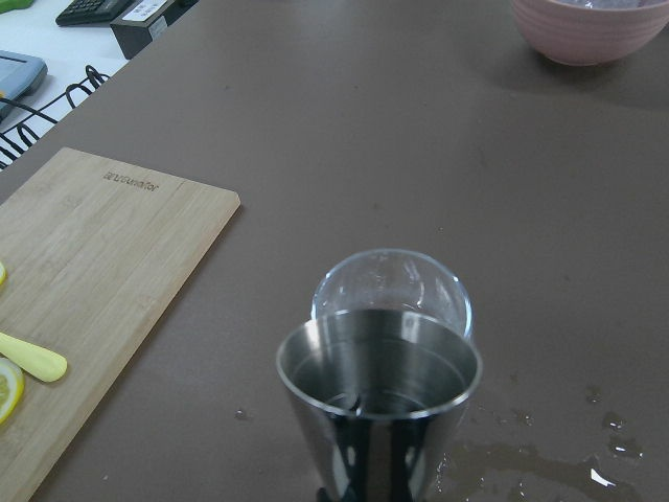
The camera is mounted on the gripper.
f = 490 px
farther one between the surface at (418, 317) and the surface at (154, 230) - The surface at (154, 230).
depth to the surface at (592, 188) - 19 inches.
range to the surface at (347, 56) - 26 inches.
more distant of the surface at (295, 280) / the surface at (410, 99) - The surface at (410, 99).
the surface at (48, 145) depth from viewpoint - 23 inches.
